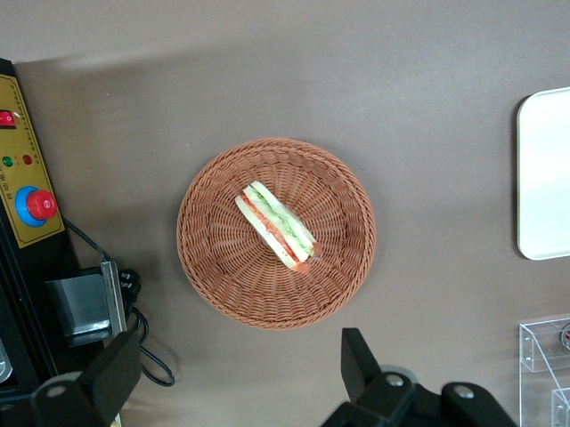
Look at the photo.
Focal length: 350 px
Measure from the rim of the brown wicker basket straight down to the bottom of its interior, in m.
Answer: 0.046
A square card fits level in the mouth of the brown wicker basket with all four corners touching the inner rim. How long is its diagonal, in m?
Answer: 0.274
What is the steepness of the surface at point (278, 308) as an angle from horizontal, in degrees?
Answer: 50
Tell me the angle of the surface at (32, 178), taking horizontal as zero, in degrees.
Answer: 85
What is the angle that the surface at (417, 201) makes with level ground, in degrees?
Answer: 0
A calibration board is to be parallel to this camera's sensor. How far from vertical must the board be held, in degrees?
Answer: 78
